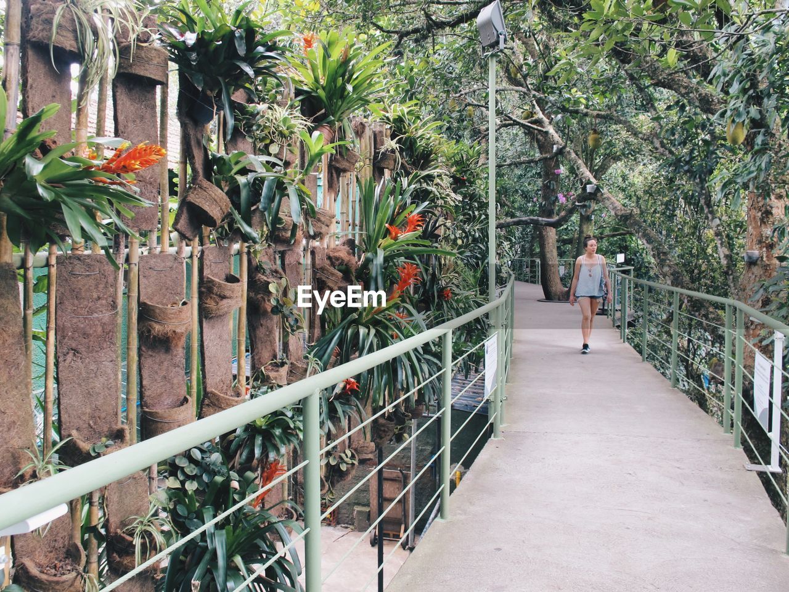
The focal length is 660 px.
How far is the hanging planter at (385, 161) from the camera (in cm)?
540.2
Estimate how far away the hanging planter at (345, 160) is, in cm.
443.0
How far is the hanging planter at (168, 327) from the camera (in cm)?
267.0
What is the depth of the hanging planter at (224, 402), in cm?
306.6
